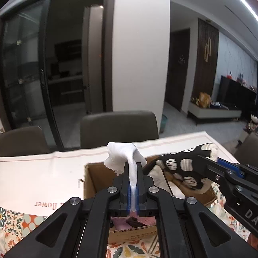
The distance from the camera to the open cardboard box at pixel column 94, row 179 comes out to 26 cm.
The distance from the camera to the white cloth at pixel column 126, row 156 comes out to 11 cm.
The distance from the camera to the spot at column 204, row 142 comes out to 55 cm.
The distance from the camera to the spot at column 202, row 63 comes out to 192 cm.
